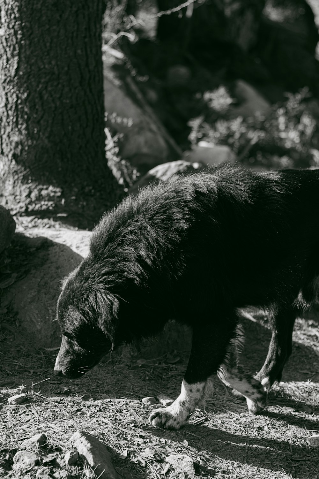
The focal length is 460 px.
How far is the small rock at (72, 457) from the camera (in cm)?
263.5
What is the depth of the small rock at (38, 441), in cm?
273.4
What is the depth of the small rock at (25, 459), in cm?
262.3
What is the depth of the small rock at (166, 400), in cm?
358.8
